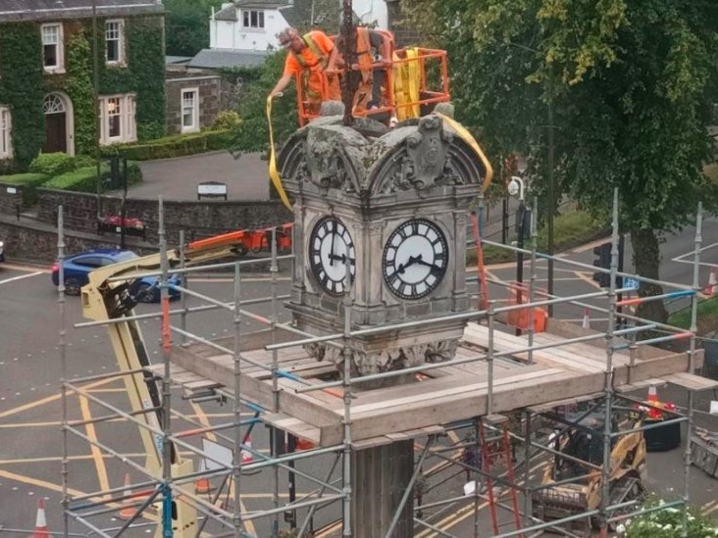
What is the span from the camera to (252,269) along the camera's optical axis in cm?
4956

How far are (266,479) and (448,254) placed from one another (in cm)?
1403

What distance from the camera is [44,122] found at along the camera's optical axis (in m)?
62.2

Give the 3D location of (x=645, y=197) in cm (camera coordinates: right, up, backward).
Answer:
(644, 161, -3835)

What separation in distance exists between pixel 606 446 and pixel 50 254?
33.9m

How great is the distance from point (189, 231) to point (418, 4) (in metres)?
11.6

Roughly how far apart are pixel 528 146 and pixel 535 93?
49.5 inches

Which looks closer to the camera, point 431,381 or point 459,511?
point 431,381

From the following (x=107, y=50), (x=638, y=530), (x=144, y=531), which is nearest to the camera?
(x=638, y=530)

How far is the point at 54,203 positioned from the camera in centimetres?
5322

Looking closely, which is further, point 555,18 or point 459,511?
point 555,18

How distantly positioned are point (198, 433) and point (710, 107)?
21653 millimetres

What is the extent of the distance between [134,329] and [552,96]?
51.3ft

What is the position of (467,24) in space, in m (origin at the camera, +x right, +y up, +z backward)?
(2.48, 5.58, -38.97)

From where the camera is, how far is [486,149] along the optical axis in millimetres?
40471

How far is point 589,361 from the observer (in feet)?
69.1

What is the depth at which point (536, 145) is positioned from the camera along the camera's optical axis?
3901 cm

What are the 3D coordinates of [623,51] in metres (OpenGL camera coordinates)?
(5.70, 4.70, -36.84)

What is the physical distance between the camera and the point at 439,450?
24685 mm

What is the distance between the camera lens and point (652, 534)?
23261mm

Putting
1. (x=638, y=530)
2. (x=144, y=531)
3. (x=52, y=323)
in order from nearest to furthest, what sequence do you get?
(x=638, y=530), (x=144, y=531), (x=52, y=323)

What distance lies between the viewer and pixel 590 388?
20.1 meters

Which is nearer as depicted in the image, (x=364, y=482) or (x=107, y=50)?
(x=364, y=482)
